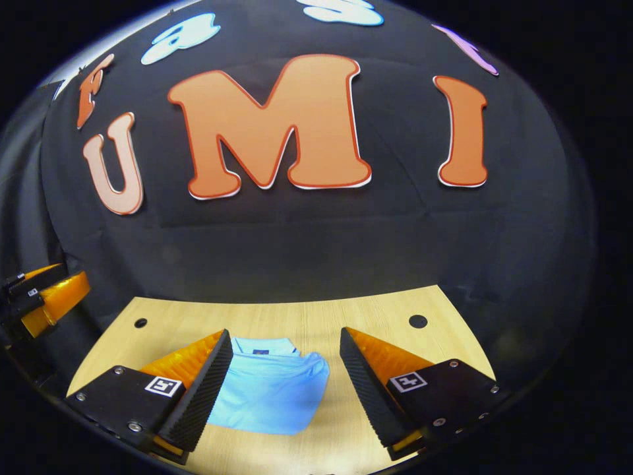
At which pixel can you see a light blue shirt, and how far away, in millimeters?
[269,389], 302 millimeters

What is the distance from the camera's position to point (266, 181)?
0.372 meters

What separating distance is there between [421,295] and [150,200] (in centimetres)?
78.6

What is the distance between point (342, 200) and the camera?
1.332 feet

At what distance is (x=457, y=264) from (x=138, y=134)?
0.903 meters

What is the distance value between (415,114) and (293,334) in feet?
2.024

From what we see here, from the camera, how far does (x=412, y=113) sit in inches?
12.45

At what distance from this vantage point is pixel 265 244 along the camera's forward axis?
17.90 inches

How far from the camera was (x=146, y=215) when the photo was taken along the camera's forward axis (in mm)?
395

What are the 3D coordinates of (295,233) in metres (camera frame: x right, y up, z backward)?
(-0.043, 0.009, -0.442)

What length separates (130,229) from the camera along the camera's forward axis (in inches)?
16.34

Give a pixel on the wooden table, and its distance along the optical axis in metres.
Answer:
(318,316), 0.527 metres

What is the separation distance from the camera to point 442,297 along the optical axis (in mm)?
540

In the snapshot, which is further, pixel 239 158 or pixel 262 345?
pixel 262 345

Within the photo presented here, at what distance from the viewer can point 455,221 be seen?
1.460ft

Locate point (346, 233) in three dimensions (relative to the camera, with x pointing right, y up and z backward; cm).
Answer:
(6.4, 1.0, -44.8)

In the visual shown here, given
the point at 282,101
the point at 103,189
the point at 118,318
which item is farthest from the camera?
the point at 118,318

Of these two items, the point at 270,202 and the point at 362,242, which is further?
the point at 362,242

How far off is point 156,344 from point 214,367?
541mm
